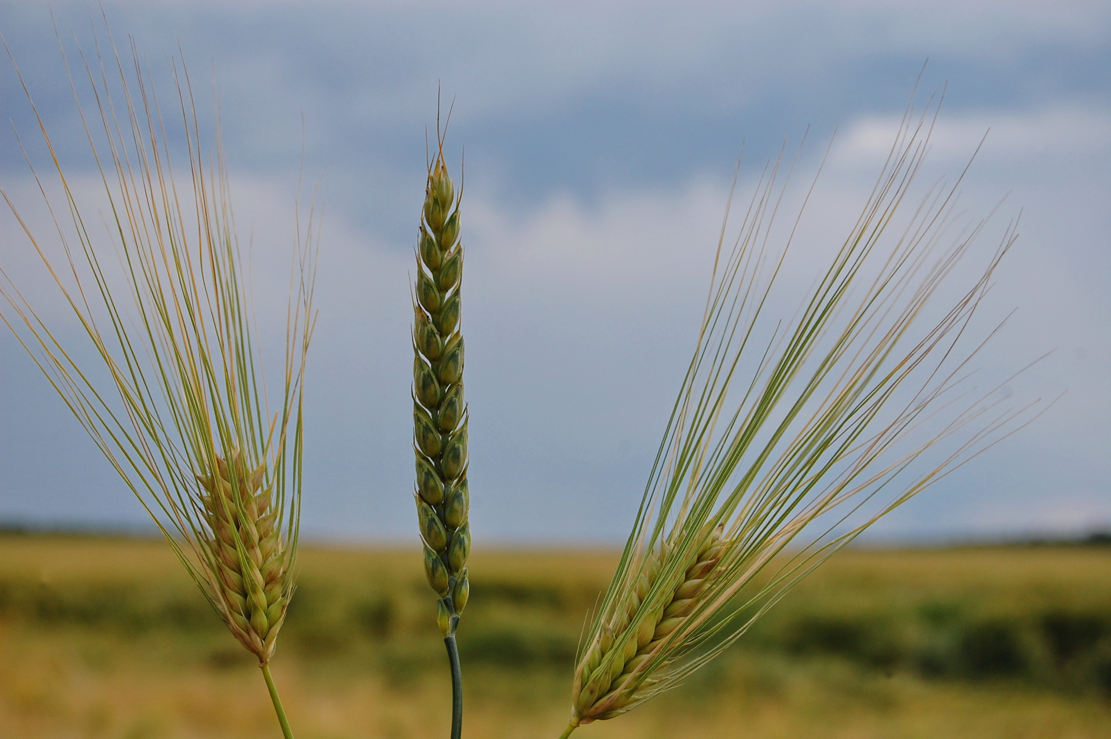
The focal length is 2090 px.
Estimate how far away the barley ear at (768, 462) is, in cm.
41.9
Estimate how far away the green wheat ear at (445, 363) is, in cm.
39.7
